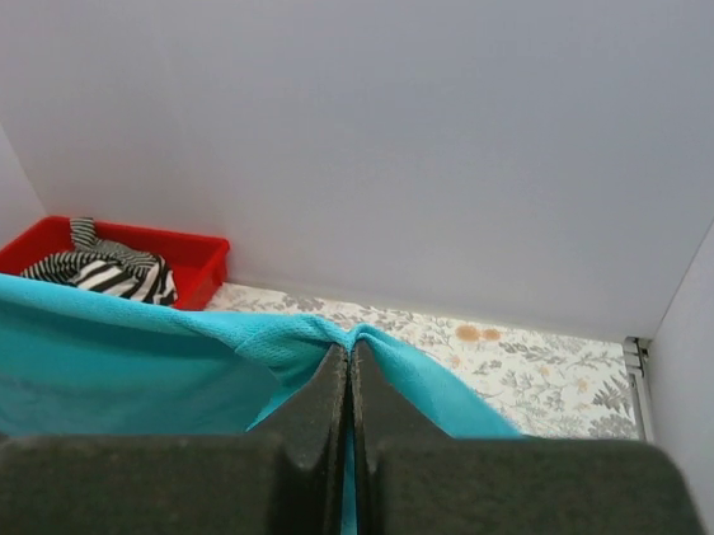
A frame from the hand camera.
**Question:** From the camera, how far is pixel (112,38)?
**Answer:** 769 millimeters

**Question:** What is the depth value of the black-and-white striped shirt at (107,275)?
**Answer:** 865 millimeters

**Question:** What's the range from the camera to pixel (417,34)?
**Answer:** 650 millimeters

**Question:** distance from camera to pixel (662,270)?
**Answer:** 750 millimeters

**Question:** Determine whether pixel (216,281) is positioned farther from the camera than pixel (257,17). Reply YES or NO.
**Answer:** YES

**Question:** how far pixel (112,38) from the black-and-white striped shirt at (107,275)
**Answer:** 381 millimeters

